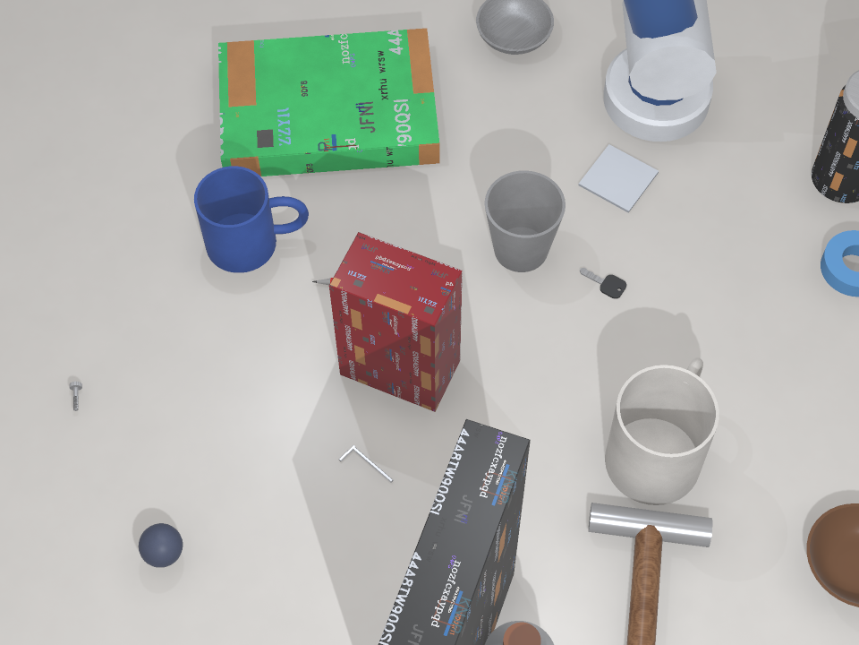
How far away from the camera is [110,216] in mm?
1568

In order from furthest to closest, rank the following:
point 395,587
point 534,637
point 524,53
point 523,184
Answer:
point 524,53, point 523,184, point 395,587, point 534,637

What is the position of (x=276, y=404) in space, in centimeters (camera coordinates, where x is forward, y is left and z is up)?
(145.9, 14.8, -7.9)

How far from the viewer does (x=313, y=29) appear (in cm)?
168.9

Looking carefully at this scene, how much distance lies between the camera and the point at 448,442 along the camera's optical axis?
1.439m

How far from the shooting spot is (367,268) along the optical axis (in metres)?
1.333

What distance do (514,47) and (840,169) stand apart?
1.257ft

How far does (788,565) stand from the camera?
1.376 metres

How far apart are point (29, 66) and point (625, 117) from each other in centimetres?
65.6

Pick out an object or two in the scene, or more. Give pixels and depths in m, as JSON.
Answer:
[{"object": "hammer", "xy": [648, 554], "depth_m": 1.355}, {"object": "box", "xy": [397, 321], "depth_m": 1.327}]

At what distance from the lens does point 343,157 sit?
61.94 inches

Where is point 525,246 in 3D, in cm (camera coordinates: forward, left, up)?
(147.2, -9.4, 7.4)

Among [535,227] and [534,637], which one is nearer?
[534,637]

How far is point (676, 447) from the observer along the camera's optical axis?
143.0 centimetres

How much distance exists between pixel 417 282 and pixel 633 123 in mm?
390

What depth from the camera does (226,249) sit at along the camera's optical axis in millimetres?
1495

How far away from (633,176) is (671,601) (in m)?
0.462

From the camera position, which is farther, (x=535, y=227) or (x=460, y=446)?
(x=535, y=227)
